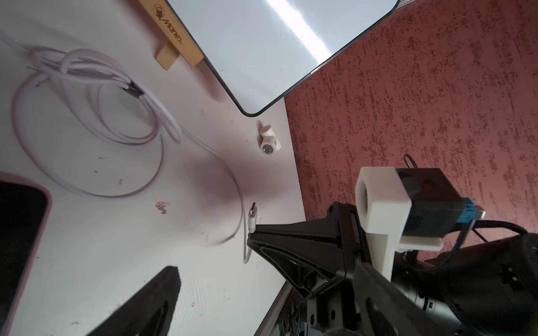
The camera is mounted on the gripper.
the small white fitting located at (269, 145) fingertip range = 15.2 in
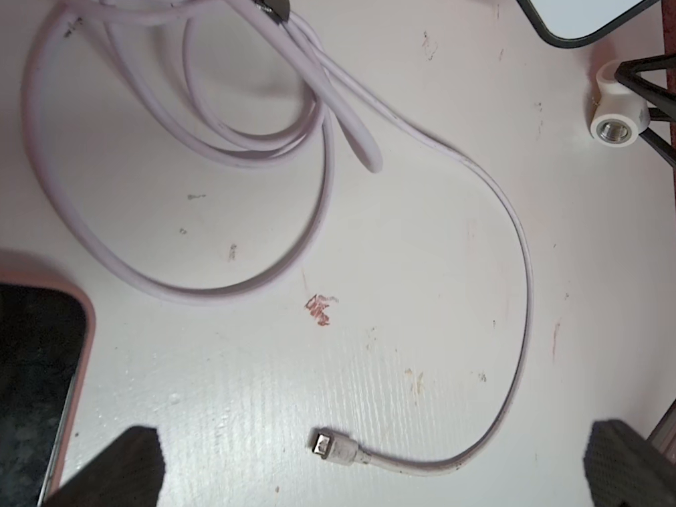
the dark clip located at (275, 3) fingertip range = 5.8 in
